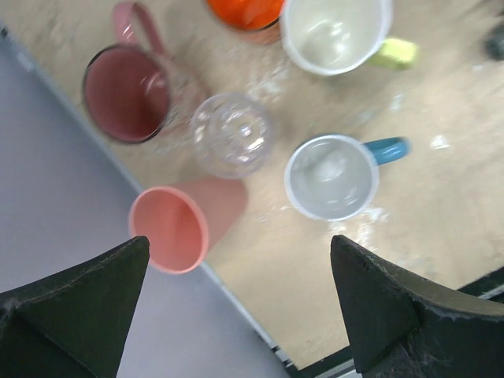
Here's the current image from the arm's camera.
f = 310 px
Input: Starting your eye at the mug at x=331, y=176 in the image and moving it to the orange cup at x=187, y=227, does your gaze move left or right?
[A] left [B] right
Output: [A]
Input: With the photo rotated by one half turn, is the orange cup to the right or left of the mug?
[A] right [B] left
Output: [A]
